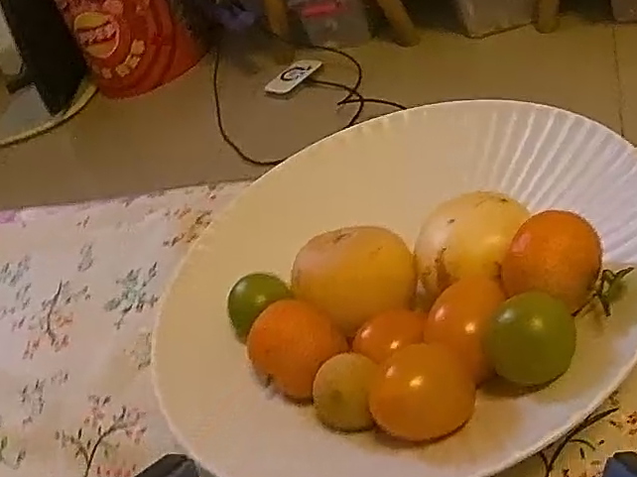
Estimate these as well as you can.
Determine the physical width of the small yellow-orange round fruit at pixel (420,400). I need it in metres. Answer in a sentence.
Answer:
The small yellow-orange round fruit at pixel (420,400) is approximately 0.032 m in width.
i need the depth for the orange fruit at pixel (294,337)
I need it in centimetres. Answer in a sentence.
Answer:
The orange fruit at pixel (294,337) is at a depth of 26.0 cm.
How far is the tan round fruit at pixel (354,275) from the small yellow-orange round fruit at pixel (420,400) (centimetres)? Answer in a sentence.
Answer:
The distance from the tan round fruit at pixel (354,275) to the small yellow-orange round fruit at pixel (420,400) is 7.2 cm.
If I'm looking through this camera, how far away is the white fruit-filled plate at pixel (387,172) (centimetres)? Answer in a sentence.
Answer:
The camera sees the white fruit-filled plate at pixel (387,172) at a depth of 34.5 cm.
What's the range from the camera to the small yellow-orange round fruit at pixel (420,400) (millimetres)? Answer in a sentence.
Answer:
Seen from the camera, the small yellow-orange round fruit at pixel (420,400) lies at a depth of 223 mm.
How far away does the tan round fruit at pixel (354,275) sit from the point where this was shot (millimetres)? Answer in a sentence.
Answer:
Relative to the camera, the tan round fruit at pixel (354,275) sits at a depth of 279 mm.
